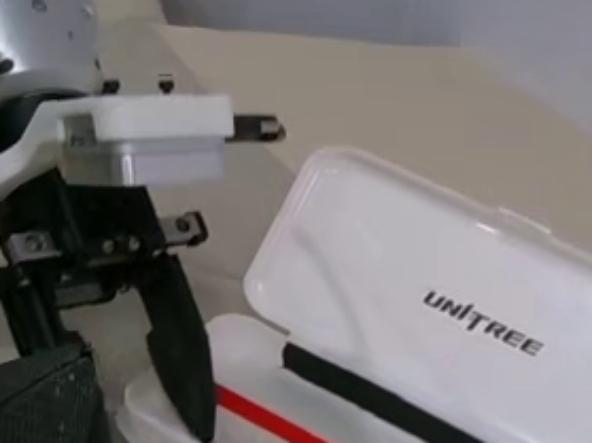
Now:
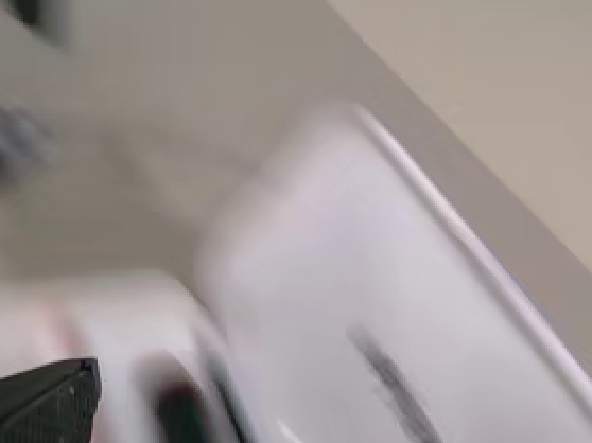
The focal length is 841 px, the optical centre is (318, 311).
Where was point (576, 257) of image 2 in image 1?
hidden
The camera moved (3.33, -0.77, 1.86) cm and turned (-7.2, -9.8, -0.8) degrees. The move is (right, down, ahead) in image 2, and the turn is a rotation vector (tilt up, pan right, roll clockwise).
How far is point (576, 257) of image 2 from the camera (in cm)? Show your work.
Same point in image 1: hidden, so can't triangulate
Estimated depth ≈ 40.9 cm
